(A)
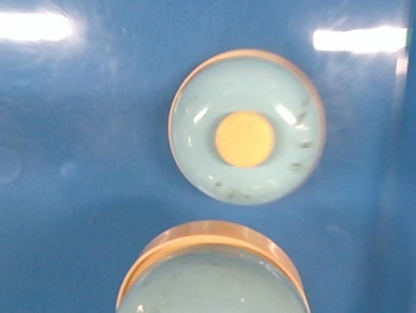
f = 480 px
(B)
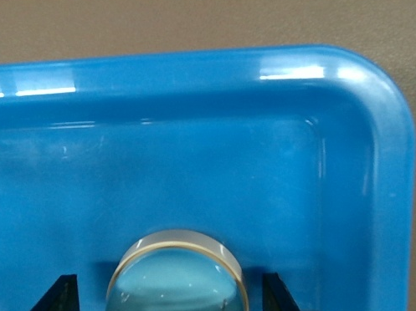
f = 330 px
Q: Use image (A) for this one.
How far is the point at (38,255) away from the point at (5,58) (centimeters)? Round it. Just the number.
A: 9
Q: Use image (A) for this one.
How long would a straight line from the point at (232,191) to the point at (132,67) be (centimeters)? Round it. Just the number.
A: 7
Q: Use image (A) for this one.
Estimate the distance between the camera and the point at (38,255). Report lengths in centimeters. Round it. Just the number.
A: 23
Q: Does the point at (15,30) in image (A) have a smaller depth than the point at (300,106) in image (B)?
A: No
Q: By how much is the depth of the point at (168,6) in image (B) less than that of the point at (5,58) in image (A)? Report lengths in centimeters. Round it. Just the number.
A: 7
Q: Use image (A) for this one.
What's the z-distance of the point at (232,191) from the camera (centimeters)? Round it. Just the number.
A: 18
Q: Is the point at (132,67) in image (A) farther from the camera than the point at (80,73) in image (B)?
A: Yes
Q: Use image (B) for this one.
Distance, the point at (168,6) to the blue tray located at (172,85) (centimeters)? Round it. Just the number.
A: 5
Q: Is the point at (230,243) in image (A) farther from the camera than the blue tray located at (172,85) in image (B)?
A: Yes
